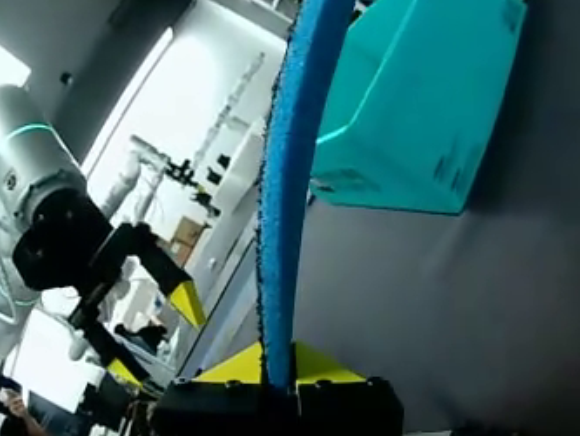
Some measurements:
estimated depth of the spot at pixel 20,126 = 30.6 centimetres
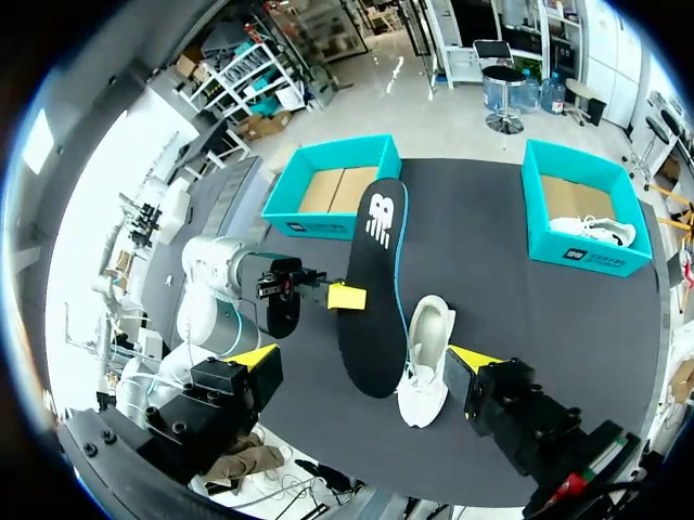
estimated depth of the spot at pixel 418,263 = 56.8 centimetres
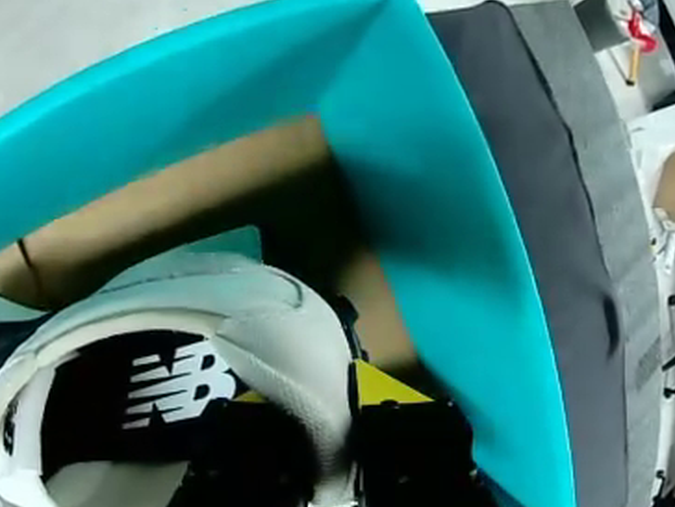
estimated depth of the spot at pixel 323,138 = 23.5 centimetres
